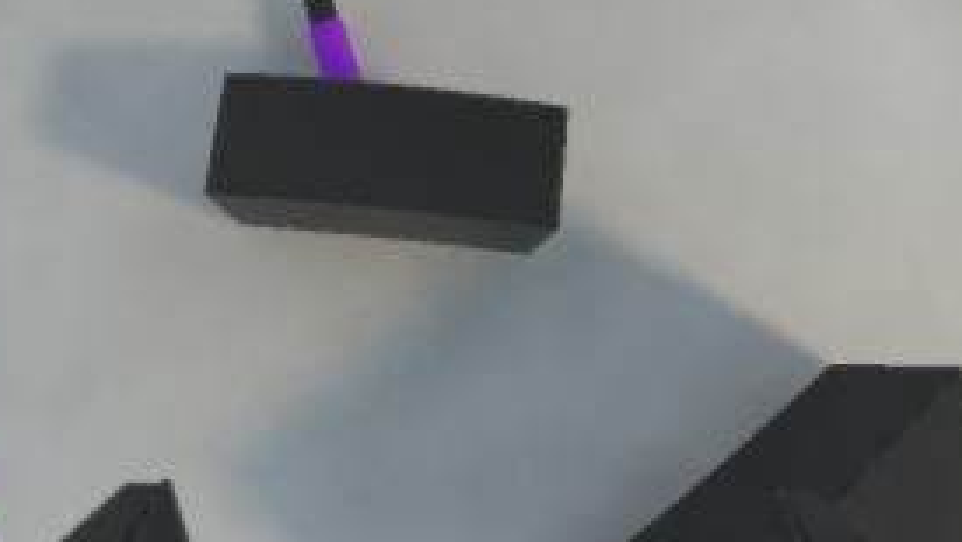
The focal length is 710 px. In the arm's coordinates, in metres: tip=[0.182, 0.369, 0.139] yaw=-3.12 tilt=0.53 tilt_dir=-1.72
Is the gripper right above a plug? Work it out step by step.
Plug: at (330, 36)
Where the gripper would land: (430, 438)
Error right in the picture ≈ -0.029 m
Error up in the picture ≈ 0.109 m
Picture right, in the arm's axes = (cos(yaw), sin(yaw)) = (cos(-3.12), sin(-3.12)) = (-1.000, -0.022)
Picture up, in the arm's axes = (-sin(yaw), cos(yaw)) = (0.022, -1.000)
Move = error right × picture right + error up × picture up = -0.029 × (-1.000, -0.022) + 0.109 × (0.022, -1.000) = (0.031, -0.108) m
Target = tip + move = (0.182, 0.369) + (0.031, -0.108) = (0.213, 0.261) m
Length of the move = √(0.031² + (-0.108)²) = 0.112 m
Lined up (within 0.02 m)? 0.112 ≥ 0.02, so no
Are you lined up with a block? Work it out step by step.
Block: at (390, 162)
Where the gripper would land: (430, 438)
Error right in the picture ≈ -0.011 m
Error up in the picture ≈ 0.064 m
Picture right, in the arm's axes = (cos(yaw), sin(yaw)) = (cos(-3.12), sin(-3.12)) = (-1.000, -0.022)
Picture up, in the arm's axes = (-sin(yaw), cos(yaw)) = (0.022, -1.000)
Move = error right × picture right + error up × picture up = -0.011 × (-1.000, -0.022) + 0.064 × (0.022, -1.000) = (0.012, -0.064) m
Target = tip + move = (0.182, 0.369) + (0.012, -0.064) = (0.194, 0.305) m
Length of the move = √(0.012² + (-0.064)²) = 0.065 m
Lined up (within 0.02 m)? 0.065 ≥ 0.02, so no
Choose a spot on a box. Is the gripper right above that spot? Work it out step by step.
Box: at (900, 494)
Where the gripper would land: (430, 438)
Error right in the picture ≈ 0.105 m
Error up in the picture ≈ -0.008 m
Picture right, in the arm's axes = (cos(yaw), sin(yaw)) = (cos(-3.12), sin(-3.12)) = (-1.000, -0.022)
Picture up, in the arm's axes = (-sin(yaw), cos(yaw)) = (0.022, -1.000)
Move = error right × picture right + error up × picture up = 0.105 × (-1.000, -0.022) + (-0.008) × (0.022, -1.000) = (-0.105, 0.006) m
Target = tip + move = (0.182, 0.369) + (-0.105, 0.006) = (0.077, 0.375) m
Length of the move = √((-0.105)² + 0.006²) = 0.105 m
Lined up (within 0.02 m)? 0.105 ≥ 0.02, so no
